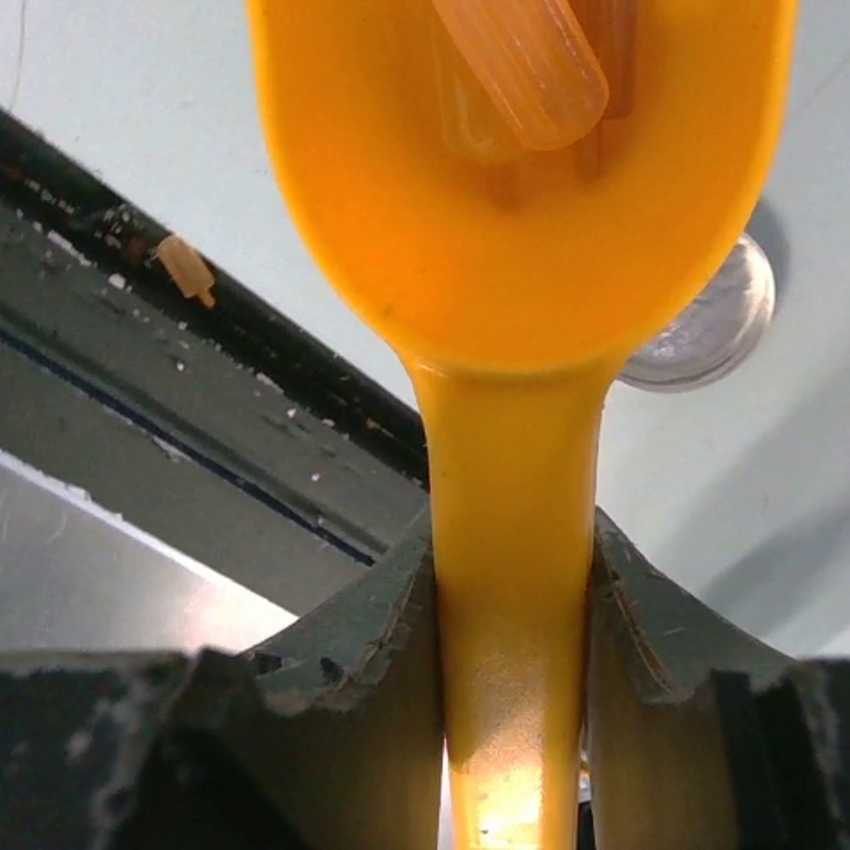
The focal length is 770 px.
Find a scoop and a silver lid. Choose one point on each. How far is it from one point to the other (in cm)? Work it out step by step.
Scoop: pixel (512, 293), depth ~ 9.7 cm
Silver lid: pixel (700, 346), depth ~ 35.5 cm
Difference across the image ~ 8.8 cm
Depth difference = 35.5 - 9.7 = 25.8 cm
Distance = sqrt(difference across the image**2 + depth difference**2) = sqrt(8.8**2 + 25.8**2) = 27.3 cm
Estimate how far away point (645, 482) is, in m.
0.400
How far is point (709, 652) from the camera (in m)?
0.076
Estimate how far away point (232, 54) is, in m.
0.291
